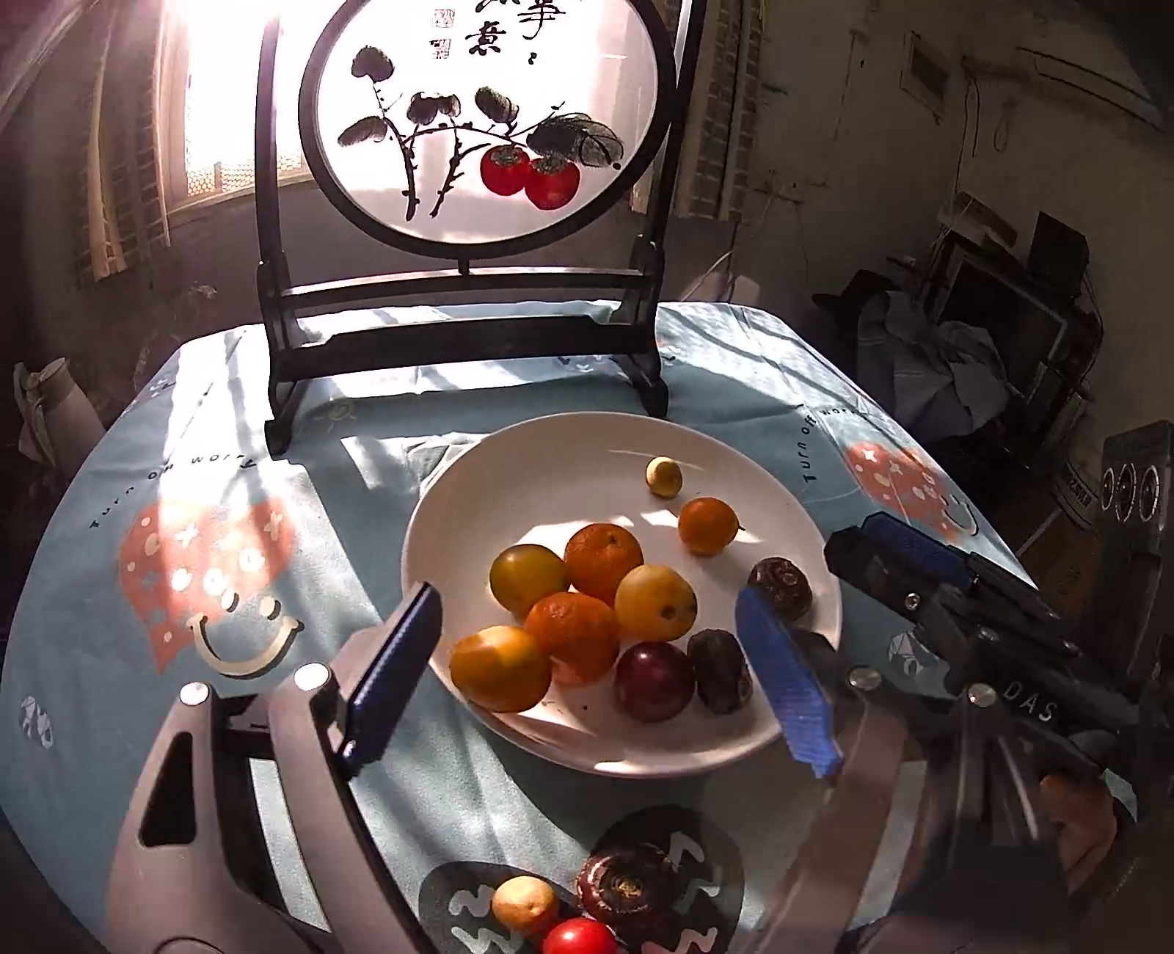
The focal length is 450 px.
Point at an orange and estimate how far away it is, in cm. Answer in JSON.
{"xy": [706, 525], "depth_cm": 26.6}
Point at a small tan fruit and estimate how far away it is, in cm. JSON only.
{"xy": [662, 475], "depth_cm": 31.0}
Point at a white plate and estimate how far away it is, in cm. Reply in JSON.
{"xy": [544, 478], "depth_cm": 31.1}
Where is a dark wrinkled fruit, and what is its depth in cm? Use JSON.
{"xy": [715, 654], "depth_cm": 18.8}
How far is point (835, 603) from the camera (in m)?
0.229
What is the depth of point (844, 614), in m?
0.250
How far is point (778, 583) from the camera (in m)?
0.241
